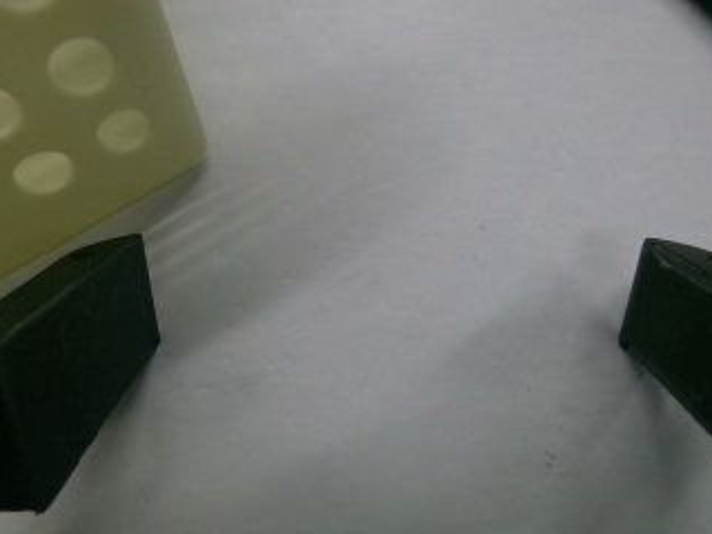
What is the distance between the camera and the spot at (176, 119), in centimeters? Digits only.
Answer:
9
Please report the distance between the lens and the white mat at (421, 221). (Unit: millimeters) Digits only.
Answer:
107
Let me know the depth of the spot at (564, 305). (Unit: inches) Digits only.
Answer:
4
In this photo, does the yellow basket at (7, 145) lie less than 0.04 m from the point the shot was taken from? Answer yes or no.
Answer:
No
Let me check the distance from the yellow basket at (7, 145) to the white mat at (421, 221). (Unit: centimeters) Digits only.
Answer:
8
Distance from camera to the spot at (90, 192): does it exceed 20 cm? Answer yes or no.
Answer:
No
